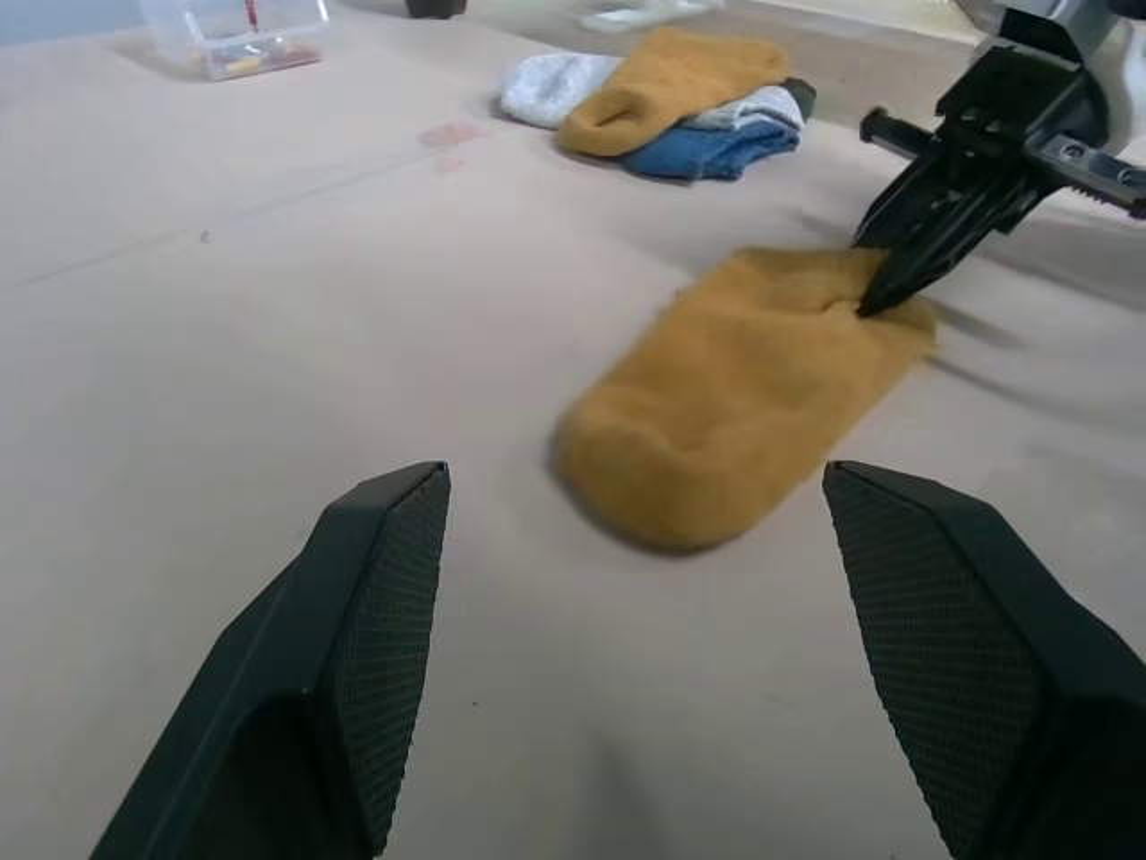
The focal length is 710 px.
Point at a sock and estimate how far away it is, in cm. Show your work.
Position in the image: (686, 153)
Edges: (708, 130), (714, 178)
Size in pixels = sqrt((714 - 708)**2 + (178 - 130)**2) = 48 px
Physical size ~ 2.6 cm
Distance = focal length * physical size / size in pixels = 710 * 2.6 / 48 = 38.5 cm
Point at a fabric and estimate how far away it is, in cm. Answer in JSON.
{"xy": [754, 375], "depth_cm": 22.3}
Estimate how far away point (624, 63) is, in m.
0.41
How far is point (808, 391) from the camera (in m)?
0.21
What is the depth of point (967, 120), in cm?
25.6
